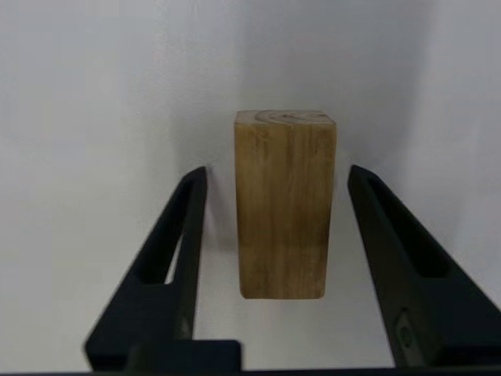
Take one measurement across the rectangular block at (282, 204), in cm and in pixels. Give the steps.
Physical size ≈ 3.1 cm
Opposite edges: (237, 204), (330, 204)
Apparent size = 330 − 237 = 93 px
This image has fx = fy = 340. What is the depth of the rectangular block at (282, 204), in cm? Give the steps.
Distance from the camera = focal length × physical size / apparent size = 340 × 3.1 / 93 = 11.3 cm
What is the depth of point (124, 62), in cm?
10.8
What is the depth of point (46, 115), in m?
0.113
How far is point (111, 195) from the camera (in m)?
0.125
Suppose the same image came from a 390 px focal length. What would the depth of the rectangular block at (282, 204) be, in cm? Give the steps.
Distance from the camera = focal length × physical size / apparent size = 390 × 3.1 / 93 = 13.0 cm
